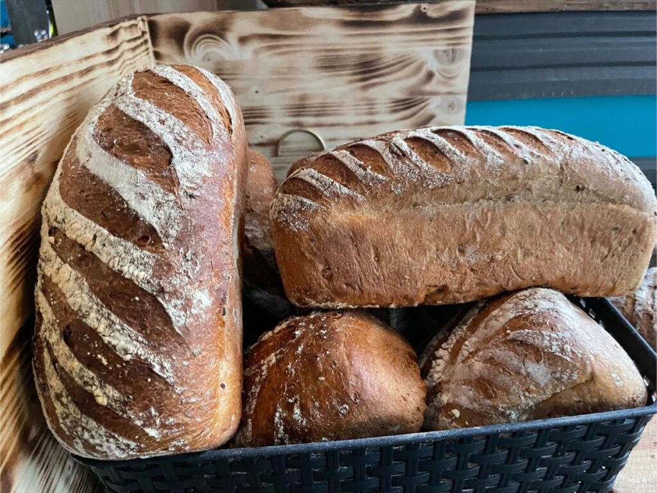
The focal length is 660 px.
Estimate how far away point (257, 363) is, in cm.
46.9
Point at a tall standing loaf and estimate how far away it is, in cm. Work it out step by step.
Pixel: (144, 271)
Edge pixels: (126, 458), (165, 65)
Size in the image = sqrt((165 - 126)^2 + (458 - 65)^2) = 395 px
True size: about 24.1 cm
Depth = focal length * true size / size in the image = 660 * 24.1 / 395 = 40.3 cm
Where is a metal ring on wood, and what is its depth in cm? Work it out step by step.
Pixel: (295, 131)
Edge pixels: (276, 142), (321, 136)
Size in the image = sqrt((321 - 276)^2 + (142 - 136)^2) = 45 px
True size: about 4.9 cm
Depth = focal length * true size / size in the image = 660 * 4.9 / 45 = 71.9 cm
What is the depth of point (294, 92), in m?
0.682
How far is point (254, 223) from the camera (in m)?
0.576
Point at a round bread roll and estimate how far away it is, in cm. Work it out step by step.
Pixel: (527, 364)
Edge pixels: (422, 371), (629, 359)
Size in the image = sqrt((629 - 422)^2 + (371 - 359)^2) = 207 px
True size: about 14.0 cm
Depth = focal length * true size / size in the image = 660 * 14.0 / 207 = 44.6 cm
